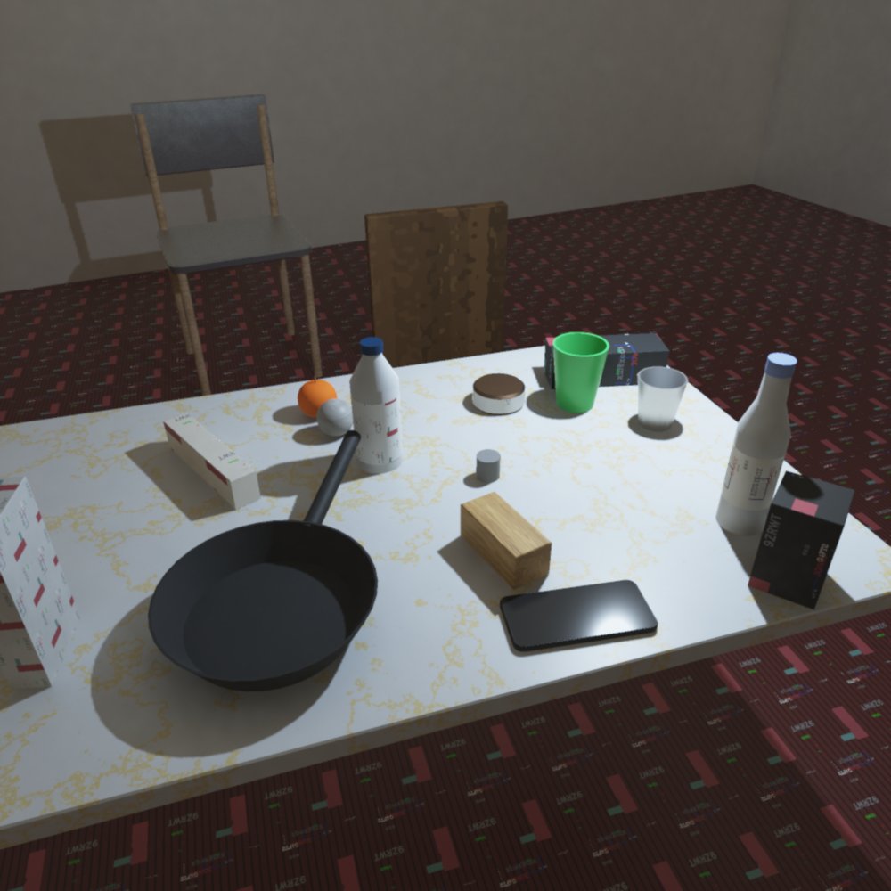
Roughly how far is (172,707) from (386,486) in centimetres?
40.7

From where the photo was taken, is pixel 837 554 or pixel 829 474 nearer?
pixel 837 554

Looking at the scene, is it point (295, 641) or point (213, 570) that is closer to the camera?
point (295, 641)

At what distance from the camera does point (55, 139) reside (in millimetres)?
3095

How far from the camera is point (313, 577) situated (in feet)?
2.862

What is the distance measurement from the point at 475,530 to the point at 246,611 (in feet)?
0.915

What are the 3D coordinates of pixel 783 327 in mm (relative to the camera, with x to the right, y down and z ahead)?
(1318, -460, 2904)

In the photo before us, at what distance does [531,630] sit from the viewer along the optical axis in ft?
2.609

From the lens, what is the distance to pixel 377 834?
4.048ft

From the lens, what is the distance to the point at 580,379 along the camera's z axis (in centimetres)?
114.9

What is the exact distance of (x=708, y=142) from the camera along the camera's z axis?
14.569 ft

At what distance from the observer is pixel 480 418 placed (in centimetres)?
118.0

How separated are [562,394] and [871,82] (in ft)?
12.554

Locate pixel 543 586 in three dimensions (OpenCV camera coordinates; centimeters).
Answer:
(11.3, 16.3, 86.2)

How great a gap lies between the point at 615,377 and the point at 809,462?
116.5 cm

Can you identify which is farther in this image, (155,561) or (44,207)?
(44,207)

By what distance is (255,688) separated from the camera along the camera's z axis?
72.9cm

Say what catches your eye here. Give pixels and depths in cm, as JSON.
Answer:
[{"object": "cylinder", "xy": [487, 465], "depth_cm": 101.8}, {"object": "box", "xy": [800, 538], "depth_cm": 79.5}]
